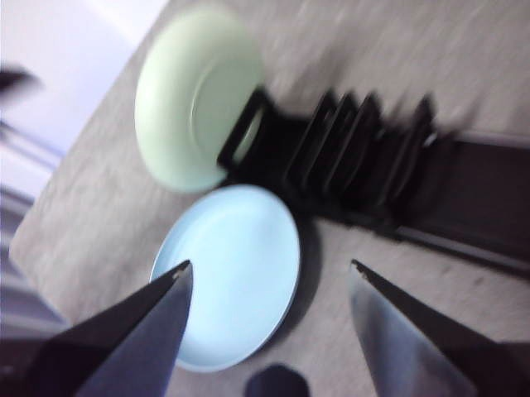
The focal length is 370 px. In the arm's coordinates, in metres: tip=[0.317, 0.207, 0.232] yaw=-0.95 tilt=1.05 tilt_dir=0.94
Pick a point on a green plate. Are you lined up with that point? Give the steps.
Green plate: at (195, 95)
Where the gripper would land, going straight down: (403, 370)
Gap right in the image ~ -0.114 m
Gap up in the image ~ 0.218 m
Image right, in the arm's axes = (cos(yaw), sin(yaw)) = (cos(-0.95), sin(-0.95)) = (0.582, -0.813)
Image up, in the arm's axes = (-sin(yaw), cos(yaw)) = (0.813, 0.582)
Move = gap right * image right + gap up * image up = -0.114 * (0.582, -0.813) + 0.218 * (0.813, 0.582) = (0.111, 0.220) m
New position = tip + move = (0.317, 0.207) + (0.111, 0.220) = (0.428, 0.427) m
Distance to move = sqrt(0.111**2 + 0.220**2) = 0.246 m
Lined up (within 0.02 m)? 0.246 >= 0.02, so no
